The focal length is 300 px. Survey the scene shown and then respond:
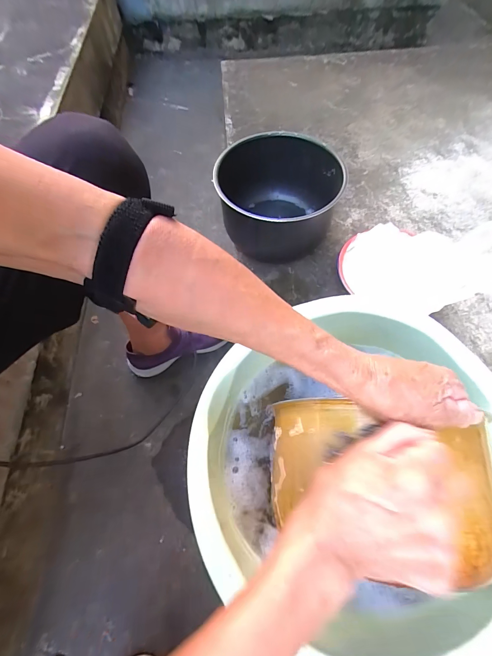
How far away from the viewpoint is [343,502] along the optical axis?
7.74 inches

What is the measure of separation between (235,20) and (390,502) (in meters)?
1.796

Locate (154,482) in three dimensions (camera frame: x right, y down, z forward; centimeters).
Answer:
(-17.5, 29.7, 57.9)

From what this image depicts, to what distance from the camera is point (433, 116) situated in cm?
85.8

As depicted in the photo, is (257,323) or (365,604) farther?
(365,604)

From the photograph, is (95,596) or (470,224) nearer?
(95,596)

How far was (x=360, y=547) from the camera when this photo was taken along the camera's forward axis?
0.192 metres

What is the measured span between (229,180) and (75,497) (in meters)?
0.698

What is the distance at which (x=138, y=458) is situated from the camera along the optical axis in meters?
0.587

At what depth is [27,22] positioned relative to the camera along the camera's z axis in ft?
2.383

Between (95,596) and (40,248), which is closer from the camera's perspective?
(40,248)

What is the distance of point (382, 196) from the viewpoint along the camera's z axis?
2.337ft

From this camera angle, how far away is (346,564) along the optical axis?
0.632 ft

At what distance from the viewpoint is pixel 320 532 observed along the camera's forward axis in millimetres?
196

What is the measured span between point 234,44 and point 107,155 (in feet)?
4.942

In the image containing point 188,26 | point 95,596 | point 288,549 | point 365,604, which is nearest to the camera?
point 288,549

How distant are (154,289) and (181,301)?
0.061 ft

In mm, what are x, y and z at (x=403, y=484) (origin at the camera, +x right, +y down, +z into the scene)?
(95, 95, 182)

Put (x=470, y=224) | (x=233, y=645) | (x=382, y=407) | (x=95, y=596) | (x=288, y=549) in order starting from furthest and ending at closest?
1. (x=470, y=224)
2. (x=95, y=596)
3. (x=382, y=407)
4. (x=288, y=549)
5. (x=233, y=645)

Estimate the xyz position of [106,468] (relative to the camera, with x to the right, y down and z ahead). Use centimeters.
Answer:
(-27.0, 27.1, 58.3)

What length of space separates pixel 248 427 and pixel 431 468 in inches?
9.22

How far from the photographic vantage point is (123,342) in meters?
0.712

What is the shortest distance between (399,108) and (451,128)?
0.166 m
